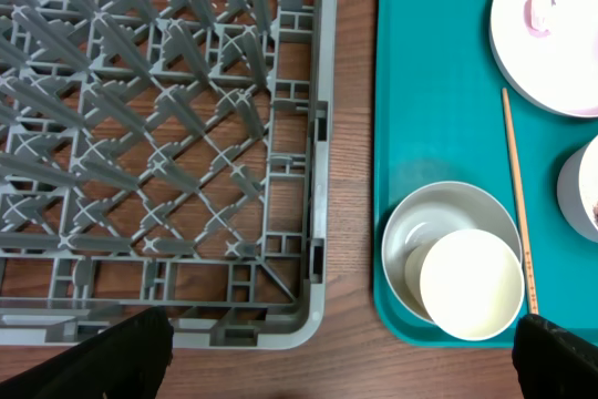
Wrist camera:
What direction, left or right, puts the gripper in line with the wooden stick at (532,293)?
Right.
Determine the axial distance between the fingertips and the wooden stick at (532,293). Use cm.
19.8 centimetres.
